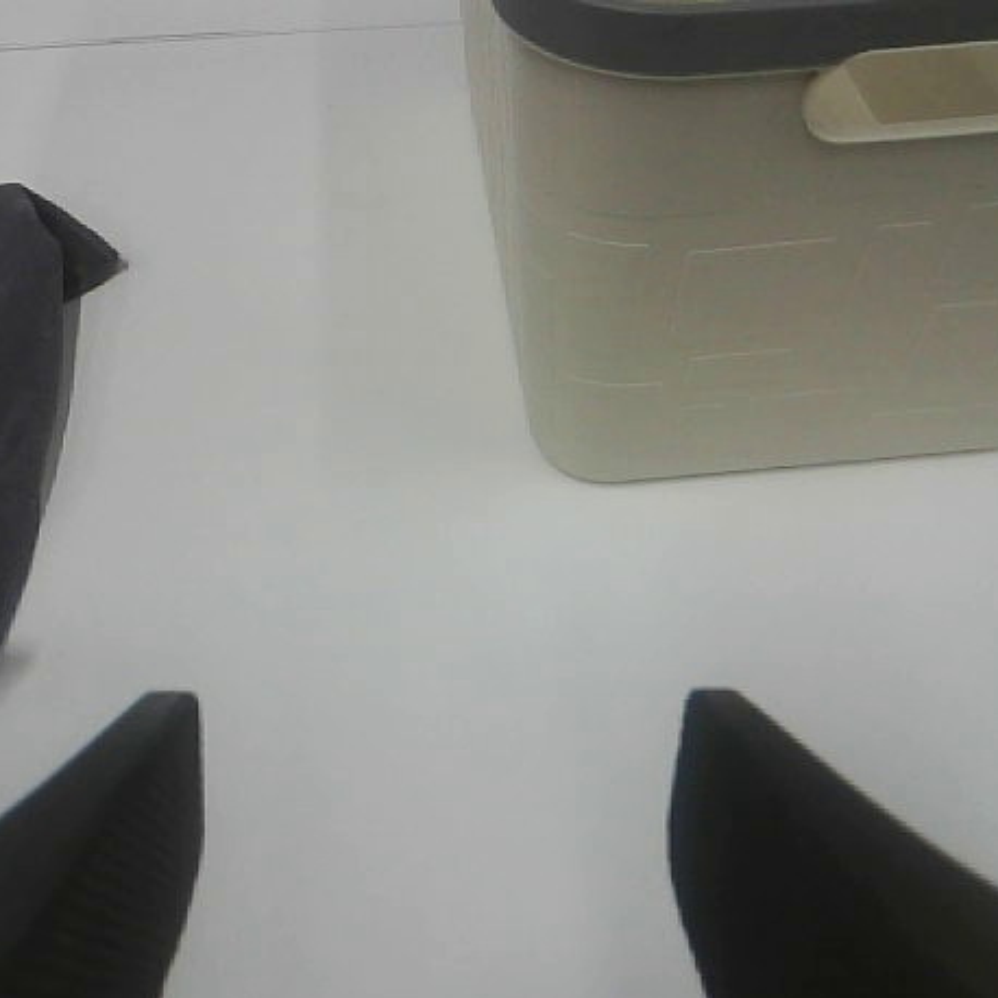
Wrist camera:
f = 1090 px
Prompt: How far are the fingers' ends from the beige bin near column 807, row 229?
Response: 0.238 meters

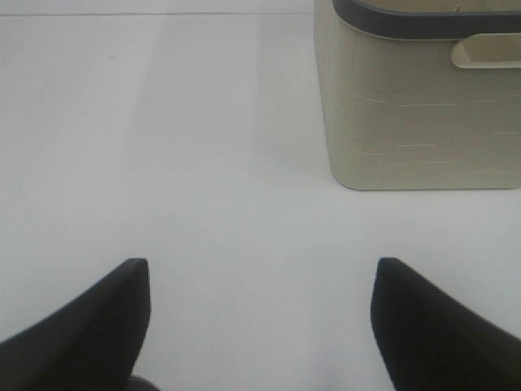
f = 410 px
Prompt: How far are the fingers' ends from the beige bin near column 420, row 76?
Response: 0.227 meters

